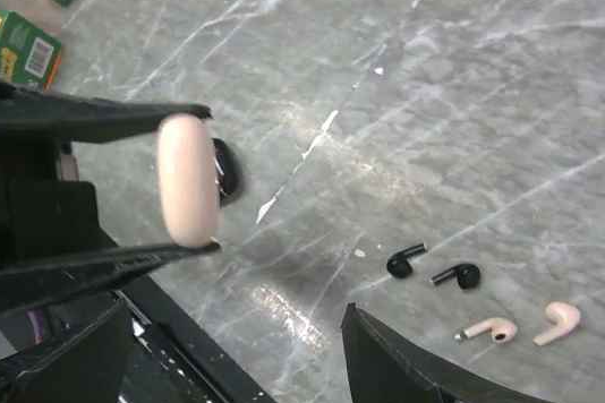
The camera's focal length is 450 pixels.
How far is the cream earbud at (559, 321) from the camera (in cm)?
28.1
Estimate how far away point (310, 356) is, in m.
0.35
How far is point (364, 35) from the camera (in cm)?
35.0
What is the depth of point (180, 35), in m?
0.42
